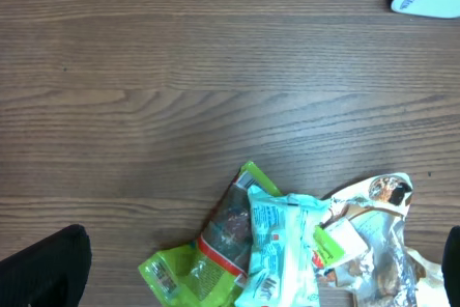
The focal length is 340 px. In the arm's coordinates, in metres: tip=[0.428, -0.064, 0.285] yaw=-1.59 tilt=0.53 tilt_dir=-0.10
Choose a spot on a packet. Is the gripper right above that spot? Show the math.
Packet: pixel (193, 274)
Spot straight below the gripper: (250, 174)
Error right in the picture ≈ -0.057 m
Error up in the picture ≈ -0.097 m
Picture right, in the arm's axes = (cos(yaw), sin(yaw)) = (cos(-1.59), sin(-1.59)) = (-0.019, -1.000)
Picture up, in the arm's axes = (-sin(yaw), cos(yaw)) = (1.000, -0.019)
Move = error right · picture right + error up · picture up = -0.057 · (-0.019, -1.000) + (-0.097) · (1.000, -0.019) = (-0.096, 0.059) m
Target = tip + move = (0.428, -0.064) + (-0.096, 0.059) = (0.332, -0.005) m
Length of the move = √((-0.096)² + 0.059²) = 0.113 m
Lined up (within 0.02 m)? 0.113 ≥ 0.02, so no
